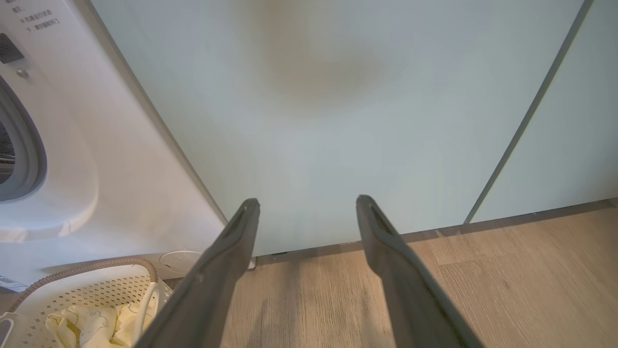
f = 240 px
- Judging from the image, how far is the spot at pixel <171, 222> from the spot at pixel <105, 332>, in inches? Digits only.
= 10.0
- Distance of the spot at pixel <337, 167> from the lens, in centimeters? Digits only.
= 30.5
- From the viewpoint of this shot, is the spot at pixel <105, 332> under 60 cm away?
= Yes.
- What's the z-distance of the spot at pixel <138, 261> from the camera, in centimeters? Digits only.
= 40.4
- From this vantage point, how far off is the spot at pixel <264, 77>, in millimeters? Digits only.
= 213
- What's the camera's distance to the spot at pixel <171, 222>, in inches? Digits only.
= 13.9
